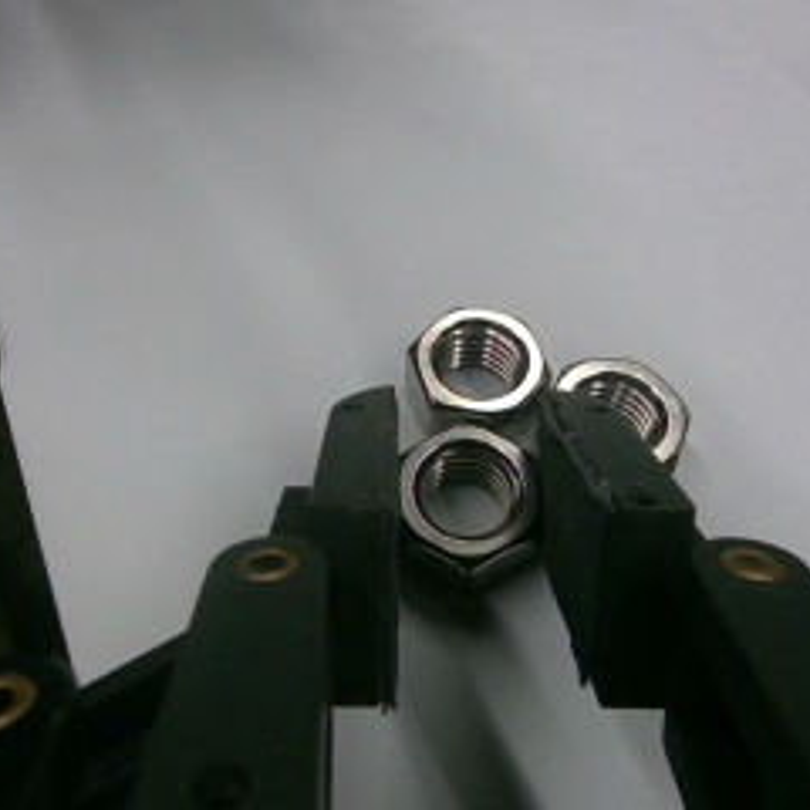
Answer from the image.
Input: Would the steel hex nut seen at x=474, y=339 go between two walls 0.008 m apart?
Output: no
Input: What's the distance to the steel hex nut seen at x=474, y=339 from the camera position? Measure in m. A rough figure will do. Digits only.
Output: 0.11
